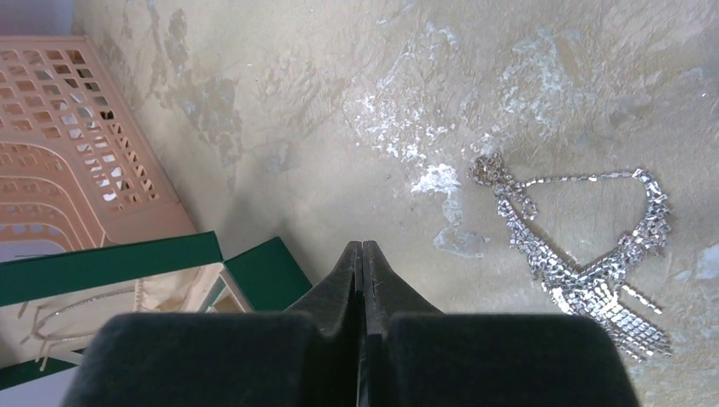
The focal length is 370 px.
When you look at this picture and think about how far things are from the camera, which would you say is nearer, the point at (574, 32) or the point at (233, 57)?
The point at (574, 32).
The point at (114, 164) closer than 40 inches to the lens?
Yes.
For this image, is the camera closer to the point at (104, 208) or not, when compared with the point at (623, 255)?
No.
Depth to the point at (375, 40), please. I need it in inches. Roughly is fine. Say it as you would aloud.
Eight inches.
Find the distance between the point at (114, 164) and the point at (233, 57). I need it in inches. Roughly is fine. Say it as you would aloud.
Ten inches.
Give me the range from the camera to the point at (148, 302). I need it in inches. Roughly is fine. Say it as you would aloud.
Fourteen inches.
